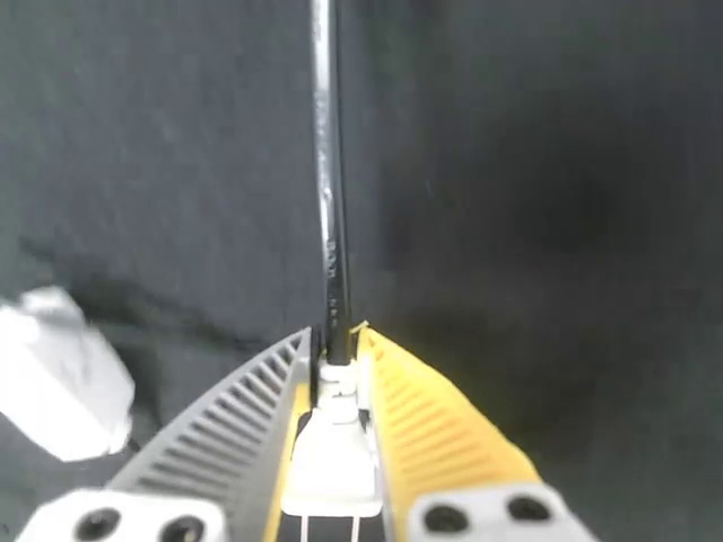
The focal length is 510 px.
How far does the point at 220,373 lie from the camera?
176 millimetres

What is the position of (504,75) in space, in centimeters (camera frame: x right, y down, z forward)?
(3.4, -4.1, 11.2)

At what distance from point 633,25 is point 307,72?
0.068 metres

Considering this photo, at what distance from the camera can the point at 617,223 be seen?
5.14 inches

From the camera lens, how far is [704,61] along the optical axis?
107mm

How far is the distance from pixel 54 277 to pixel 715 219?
18.4 centimetres

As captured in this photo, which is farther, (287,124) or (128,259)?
(128,259)

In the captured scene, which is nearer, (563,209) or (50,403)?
(563,209)

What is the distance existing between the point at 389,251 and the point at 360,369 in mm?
37

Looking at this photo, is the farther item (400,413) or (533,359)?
(533,359)

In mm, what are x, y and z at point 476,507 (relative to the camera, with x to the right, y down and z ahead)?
(18, 35, 74)

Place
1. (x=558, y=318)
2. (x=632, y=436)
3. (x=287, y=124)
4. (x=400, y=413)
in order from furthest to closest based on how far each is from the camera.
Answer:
(x=632, y=436) → (x=558, y=318) → (x=287, y=124) → (x=400, y=413)

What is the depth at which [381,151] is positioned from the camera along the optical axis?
0.125m

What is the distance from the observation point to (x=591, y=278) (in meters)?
0.141

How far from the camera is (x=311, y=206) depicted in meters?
0.136

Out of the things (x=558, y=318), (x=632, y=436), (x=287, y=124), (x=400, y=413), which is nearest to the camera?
(x=400, y=413)

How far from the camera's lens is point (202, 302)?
15.9 cm

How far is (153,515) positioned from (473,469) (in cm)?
5.0

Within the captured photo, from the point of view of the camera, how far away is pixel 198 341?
0.168m

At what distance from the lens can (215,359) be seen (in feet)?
0.565

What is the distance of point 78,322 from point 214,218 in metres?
0.064

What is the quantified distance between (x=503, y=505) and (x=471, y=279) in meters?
0.078

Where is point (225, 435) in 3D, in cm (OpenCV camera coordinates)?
(-2.2, 3.0, 9.1)
